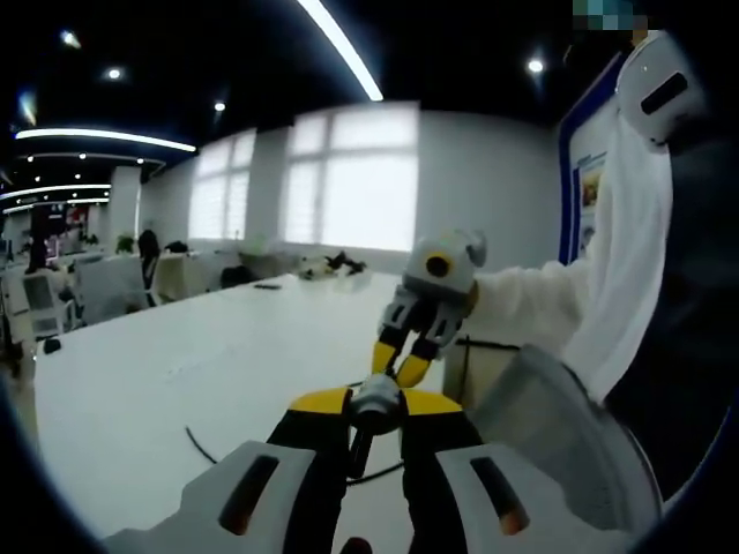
Which is nearer to us in this shot, the spot at <476, 315> or the spot at <432, 195>?
Options: the spot at <432, 195> | the spot at <476, 315>
=> the spot at <476, 315>
Please tell me the depth of the spot at <276, 251> as seen from the camera.
Options: 1.34 metres | 2.59 metres
=> 2.59 metres
What is the distance between the camera and the spot at <187, 270>?
Options: 3.84 metres | 1.45 metres | 2.36 metres | 6.26 metres
=> 2.36 metres
